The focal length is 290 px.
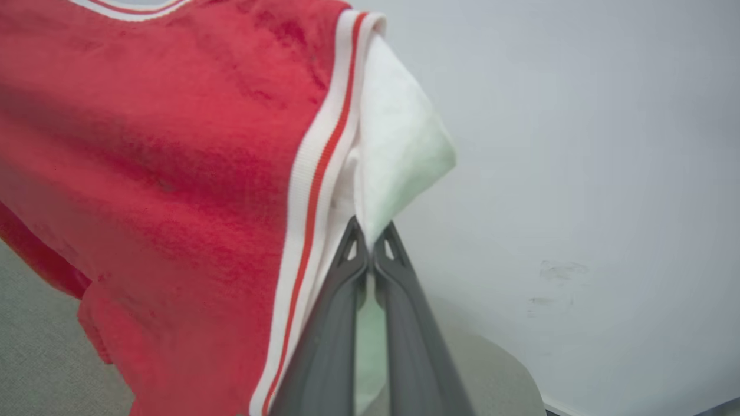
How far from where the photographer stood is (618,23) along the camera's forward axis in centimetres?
39.4

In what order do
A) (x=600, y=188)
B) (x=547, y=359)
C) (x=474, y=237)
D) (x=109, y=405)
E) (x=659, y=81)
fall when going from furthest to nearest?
(x=547, y=359) → (x=474, y=237) → (x=600, y=188) → (x=659, y=81) → (x=109, y=405)

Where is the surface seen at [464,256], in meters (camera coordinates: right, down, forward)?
(0.211, 0.108, 0.643)

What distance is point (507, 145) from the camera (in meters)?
0.514

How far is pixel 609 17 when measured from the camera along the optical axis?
394 millimetres

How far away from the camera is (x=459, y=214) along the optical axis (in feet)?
1.973

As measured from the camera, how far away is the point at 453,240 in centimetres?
63.2

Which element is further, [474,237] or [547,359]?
[547,359]

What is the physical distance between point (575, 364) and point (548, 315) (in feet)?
0.591

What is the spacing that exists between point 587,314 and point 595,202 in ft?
0.918

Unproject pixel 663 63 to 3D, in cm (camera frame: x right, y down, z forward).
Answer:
(43.1, -21.3, 39.8)

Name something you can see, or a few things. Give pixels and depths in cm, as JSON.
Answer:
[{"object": "pale wall", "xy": [581, 144], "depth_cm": 47.8}]

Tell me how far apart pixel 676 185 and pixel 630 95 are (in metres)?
0.181

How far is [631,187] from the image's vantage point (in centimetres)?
48.5

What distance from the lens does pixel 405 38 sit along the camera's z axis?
481 mm

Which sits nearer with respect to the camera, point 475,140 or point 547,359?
point 475,140

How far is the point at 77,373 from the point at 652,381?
1090 millimetres

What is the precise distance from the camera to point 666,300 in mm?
557
